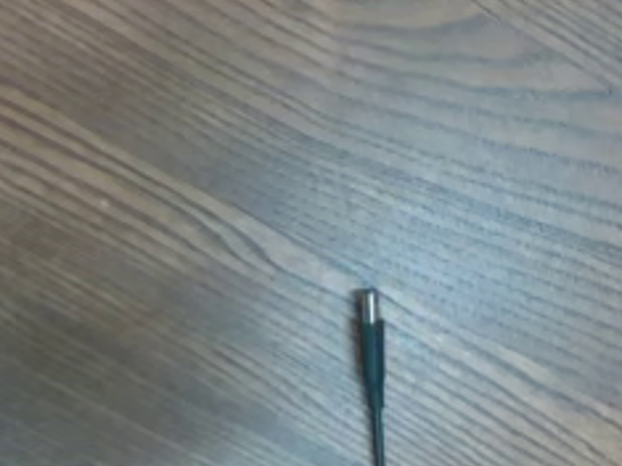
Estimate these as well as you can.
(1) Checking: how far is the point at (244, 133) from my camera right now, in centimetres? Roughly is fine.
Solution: 36
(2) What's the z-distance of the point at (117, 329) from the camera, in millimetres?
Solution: 352
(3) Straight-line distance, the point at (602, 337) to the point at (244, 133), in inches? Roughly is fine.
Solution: 7
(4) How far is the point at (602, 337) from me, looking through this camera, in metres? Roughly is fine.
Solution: 0.38
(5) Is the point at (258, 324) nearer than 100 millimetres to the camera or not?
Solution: no
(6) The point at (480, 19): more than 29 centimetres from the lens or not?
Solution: yes
